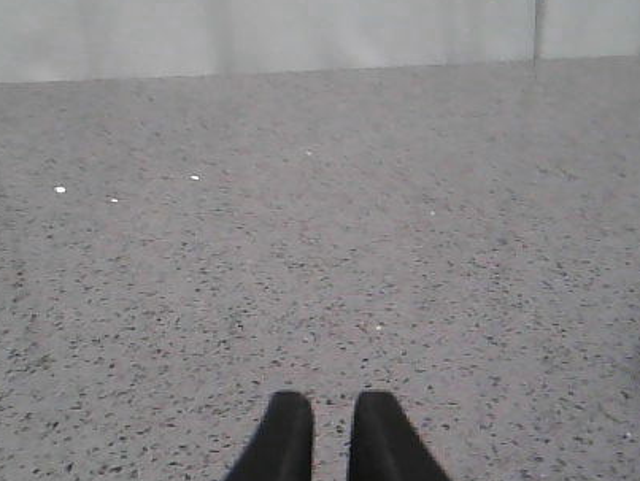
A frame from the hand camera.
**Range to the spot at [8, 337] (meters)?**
0.315 meters

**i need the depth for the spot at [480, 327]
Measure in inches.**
12.4 inches

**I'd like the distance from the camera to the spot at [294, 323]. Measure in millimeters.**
319 millimeters

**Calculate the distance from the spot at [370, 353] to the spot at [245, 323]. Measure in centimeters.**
5.4 centimeters

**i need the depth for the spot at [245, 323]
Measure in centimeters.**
32.0 centimeters

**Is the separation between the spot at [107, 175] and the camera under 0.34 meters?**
Nope

